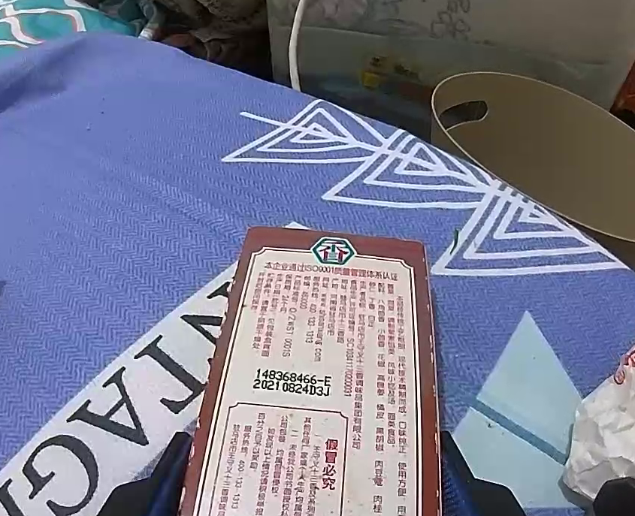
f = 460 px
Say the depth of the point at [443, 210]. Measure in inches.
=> approx. 8 in
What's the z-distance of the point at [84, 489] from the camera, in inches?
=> approx. 4 in
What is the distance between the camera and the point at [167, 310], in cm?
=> approx. 16 cm
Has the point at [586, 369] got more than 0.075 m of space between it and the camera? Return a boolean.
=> true
